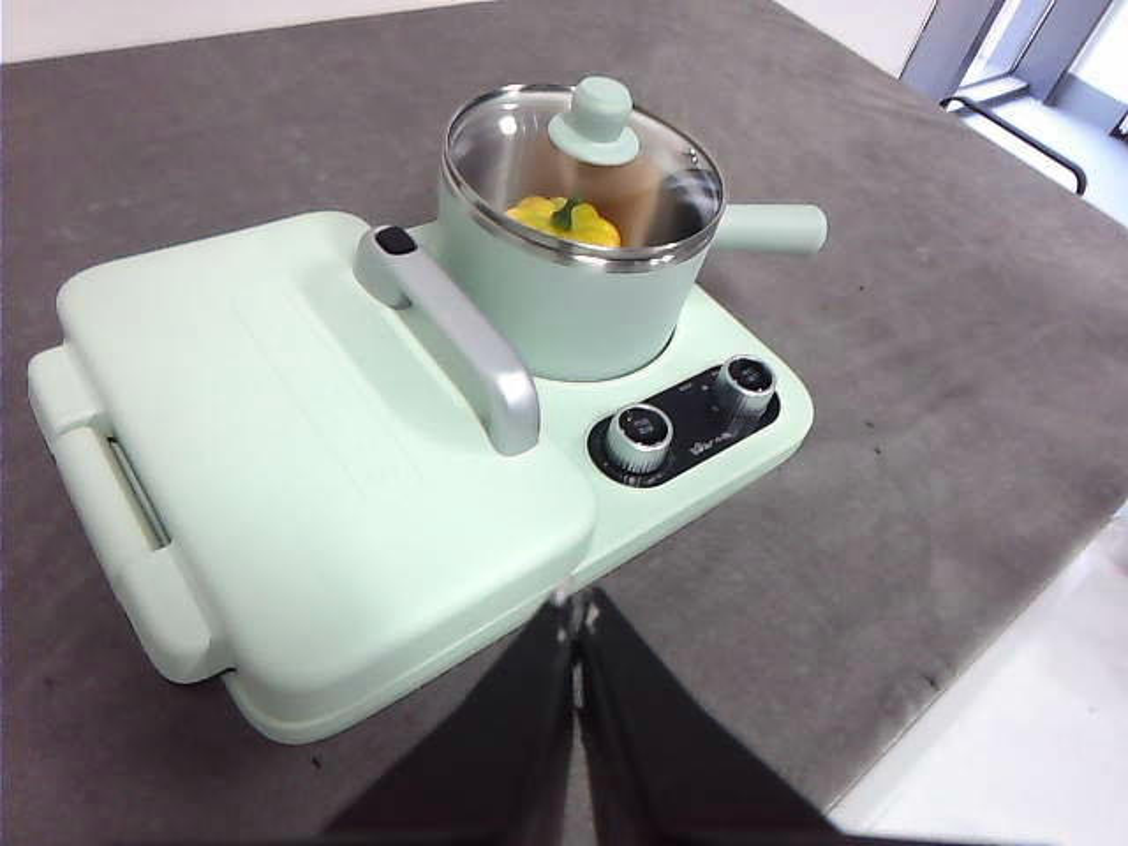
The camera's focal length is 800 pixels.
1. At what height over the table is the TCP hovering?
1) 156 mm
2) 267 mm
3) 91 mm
2
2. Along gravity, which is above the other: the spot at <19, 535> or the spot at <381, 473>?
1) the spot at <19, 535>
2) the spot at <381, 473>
2
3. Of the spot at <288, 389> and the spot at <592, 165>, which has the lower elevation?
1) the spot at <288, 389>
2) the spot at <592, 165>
1
